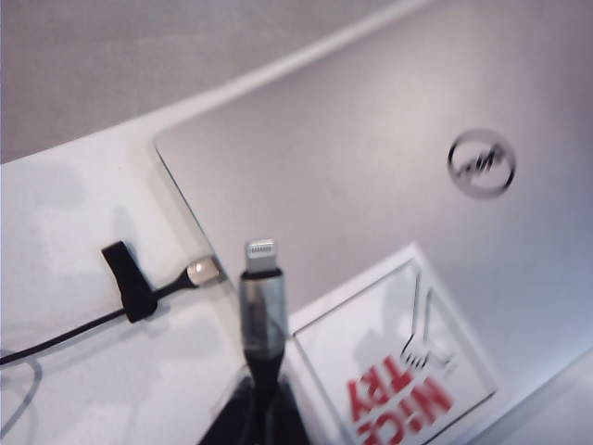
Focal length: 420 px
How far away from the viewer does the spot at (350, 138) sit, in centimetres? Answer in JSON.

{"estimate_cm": 25.4}

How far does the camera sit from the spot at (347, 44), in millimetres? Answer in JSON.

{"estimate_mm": 275}

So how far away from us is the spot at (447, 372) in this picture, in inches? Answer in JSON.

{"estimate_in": 8.5}

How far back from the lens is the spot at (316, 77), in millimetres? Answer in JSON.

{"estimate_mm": 266}

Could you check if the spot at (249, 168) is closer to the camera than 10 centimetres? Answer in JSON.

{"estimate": false}

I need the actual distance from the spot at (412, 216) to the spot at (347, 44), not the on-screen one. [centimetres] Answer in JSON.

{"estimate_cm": 12.2}

